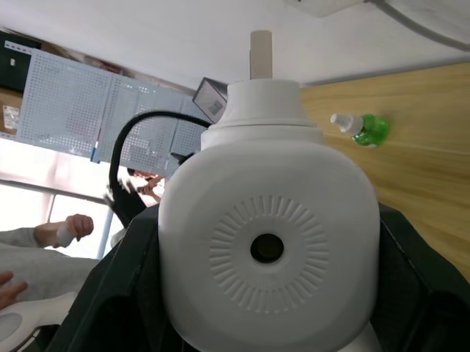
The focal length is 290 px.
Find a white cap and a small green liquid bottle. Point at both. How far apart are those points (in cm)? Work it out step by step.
White cap: pixel (349, 124), depth ≈ 39.0 cm
Small green liquid bottle: pixel (368, 130), depth ≈ 40.0 cm
Gap in the image plane ≈ 3.1 cm
Depth gap = 40.0 − 39.0 = 1.0 cm
Total distance = √(gap in the image plane² + depth gap²) = √(3.1² + 1.0²) = 3.3 cm
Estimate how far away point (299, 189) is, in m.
0.069
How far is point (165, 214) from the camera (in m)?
0.071
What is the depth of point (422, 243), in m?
0.066
